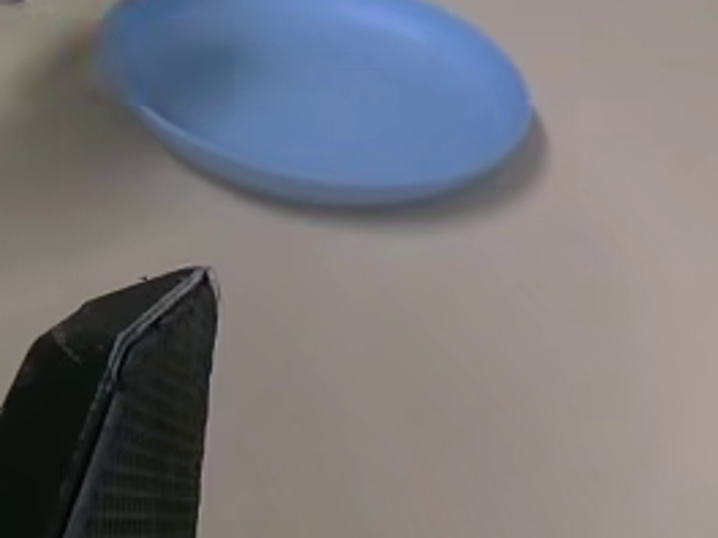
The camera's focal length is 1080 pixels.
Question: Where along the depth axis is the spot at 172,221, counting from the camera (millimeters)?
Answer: 413 mm

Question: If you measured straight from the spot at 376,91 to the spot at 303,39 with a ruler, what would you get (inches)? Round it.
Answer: 2 in

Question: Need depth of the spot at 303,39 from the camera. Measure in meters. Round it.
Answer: 0.55 m

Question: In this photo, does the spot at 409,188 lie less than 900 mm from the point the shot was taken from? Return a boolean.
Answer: true

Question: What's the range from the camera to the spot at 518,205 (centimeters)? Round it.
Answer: 47 cm

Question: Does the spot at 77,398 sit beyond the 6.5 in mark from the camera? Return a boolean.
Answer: false

